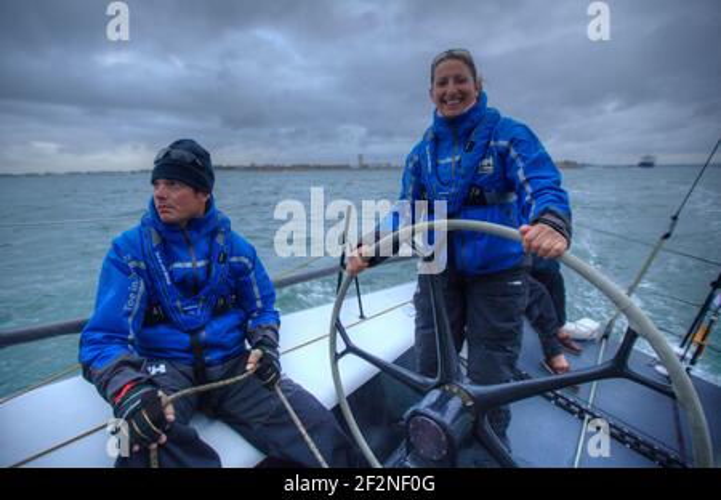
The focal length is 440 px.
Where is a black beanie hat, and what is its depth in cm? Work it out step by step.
Location: (185, 165)
Endpoints: (156, 157), (213, 173)
Size in the image = sqrt((213 - 156)^2 + (173 - 157)^2) = 59 px
Actual size: about 20.5 cm
Depth = focal length * actual size / size in the image = 440 * 20.5 / 59 = 152.9 cm
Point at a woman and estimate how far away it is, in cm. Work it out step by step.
Location: (492, 194)
Endpoints: (470, 53), (502, 438)
Size in the image = sqrt((502 - 470)^2 + (438 - 53)^2) = 386 px
Actual size: about 123.1 cm
Depth = focal length * actual size / size in the image = 440 * 123.1 / 386 = 140.3 cm
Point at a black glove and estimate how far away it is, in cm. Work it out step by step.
Location: (143, 414)
Endpoints: (135, 385), (149, 444)
Size in the image = sqrt((149 - 135)^2 + (444 - 385)^2) = 61 px
Actual size: about 16.2 cm
Depth = focal length * actual size / size in the image = 440 * 16.2 / 61 = 116.9 cm
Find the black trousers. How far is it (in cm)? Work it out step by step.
Location: (244, 420)
Endpoints: (119, 459), (346, 436)
Size in the image = sqrt((346 - 119)^2 + (459 - 436)^2) = 228 px
Actual size: about 72.6 cm
Depth = focal length * actual size / size in the image = 440 * 72.6 / 228 = 140.1 cm
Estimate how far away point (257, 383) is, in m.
1.52
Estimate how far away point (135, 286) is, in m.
1.40
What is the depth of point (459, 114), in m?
1.41
